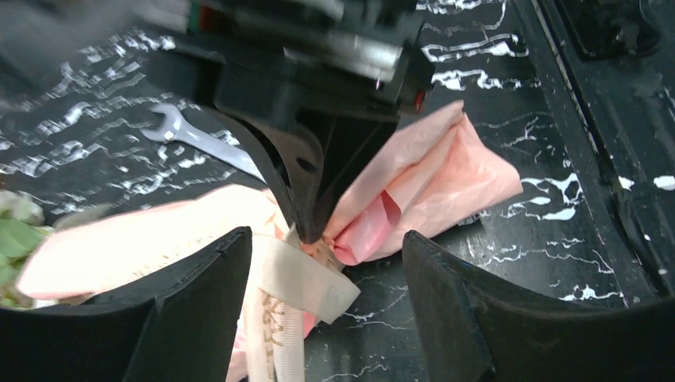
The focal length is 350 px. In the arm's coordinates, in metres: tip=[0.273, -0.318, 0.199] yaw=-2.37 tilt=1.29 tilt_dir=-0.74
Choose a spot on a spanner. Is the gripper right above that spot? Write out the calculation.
Spanner: at (177, 130)
Spot straight below the gripper: (366, 287)
Offset right in the picture ≈ -0.203 m
Offset up in the picture ≈ 0.173 m
Picture right, in the arm's axes = (cos(yaw), sin(yaw)) = (cos(-2.37), sin(-2.37)) = (-0.717, -0.697)
Picture up, in the arm's axes = (-sin(yaw), cos(yaw)) = (0.697, -0.717)
Move = offset right * picture right + offset up * picture up = -0.203 * (-0.717, -0.697) + 0.173 * (0.697, -0.717) = (0.266, 0.017) m
Goal = tip + move = (0.273, -0.318) + (0.266, 0.017) = (0.539, -0.301) m
Length of the move = sqrt(0.266^2 + 0.017^2) = 0.267 m
Lined up (within 0.02 m)? 0.267 >= 0.02, so no
